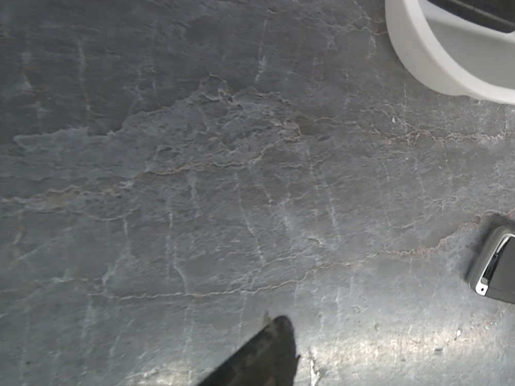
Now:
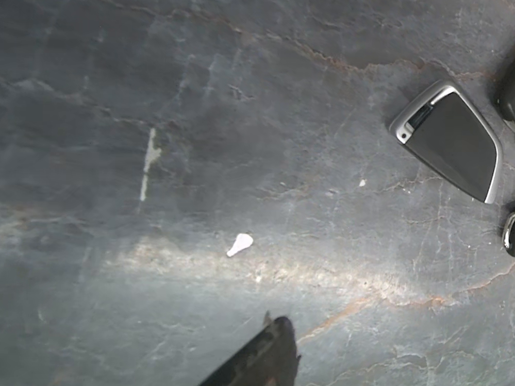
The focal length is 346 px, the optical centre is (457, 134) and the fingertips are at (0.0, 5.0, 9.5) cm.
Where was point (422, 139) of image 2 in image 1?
[496, 285]
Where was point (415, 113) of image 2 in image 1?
[486, 268]
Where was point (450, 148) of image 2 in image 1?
out of view
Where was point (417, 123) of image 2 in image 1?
[490, 274]
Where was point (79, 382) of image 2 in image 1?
out of view
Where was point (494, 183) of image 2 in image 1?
out of view
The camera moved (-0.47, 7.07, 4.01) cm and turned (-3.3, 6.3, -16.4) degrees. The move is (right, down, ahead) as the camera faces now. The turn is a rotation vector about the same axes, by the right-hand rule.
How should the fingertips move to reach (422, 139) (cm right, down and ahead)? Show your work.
In image 1: (496, 285)
Lens distortion: small, but non-square pixels can throw off triangulation
Depth ≈ 17.2 cm
Right of the camera = (x − centre x) × depth / focal length = (422 − 457) × 17.2 / 346 = -1.7 cm
Down from the camera = (y − centre y) × depth / focal length = (139 − 134) × 17.2 / 346 = 0.2 cm
Offset = (right, down, depth) − fingertips = (-1.7, 0.2, 17.2) − (0.0, 5.0, 9.5) = (-1.7, -4.8, 7.7) cm
Between the fingers? no
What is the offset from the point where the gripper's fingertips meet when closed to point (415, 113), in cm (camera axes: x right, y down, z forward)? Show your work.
In image 1: (486, 268)
Lens distortion: small, but non-square pixels can throw off triangulation
Depth ≈ 17.0 cm
Right of the camera = (x − centre x) × depth / focal length = (415 − 457) × 17.0 / 346 = -2.1 cm
Down from the camera = (y − centre y) × depth / focal length = (113 − 134) × 17.0 / 346 = -1.0 cm
Offset = (right, down, depth) − fingertips = (-2.1, -1.0, 17.0) − (0.0, 5.0, 9.5) = (-2.1, -6.0, 7.5) cm
Between the fingers? no
